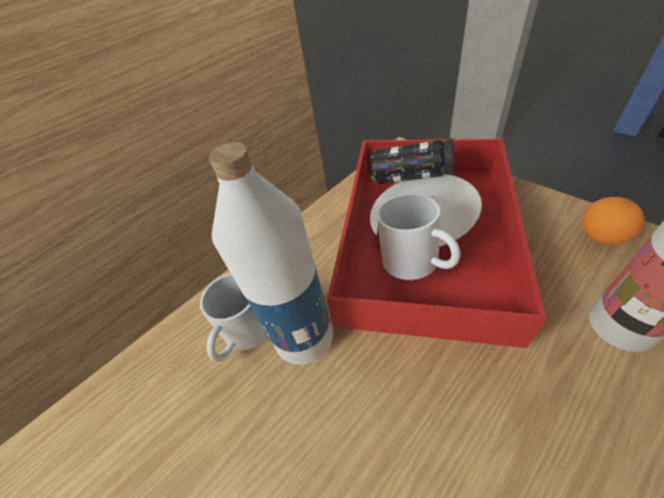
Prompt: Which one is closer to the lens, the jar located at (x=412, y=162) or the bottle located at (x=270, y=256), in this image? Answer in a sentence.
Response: Between the jar located at (x=412, y=162) and the bottle located at (x=270, y=256), the one more in the foreground is the bottle.

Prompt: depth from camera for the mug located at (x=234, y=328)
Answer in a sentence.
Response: Seen from the camera, the mug located at (x=234, y=328) lies at a depth of 45.1 cm.

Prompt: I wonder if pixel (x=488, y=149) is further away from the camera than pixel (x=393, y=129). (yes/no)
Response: no

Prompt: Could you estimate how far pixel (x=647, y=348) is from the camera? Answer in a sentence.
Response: Seen from the camera, pixel (x=647, y=348) lies at a depth of 41.6 cm.

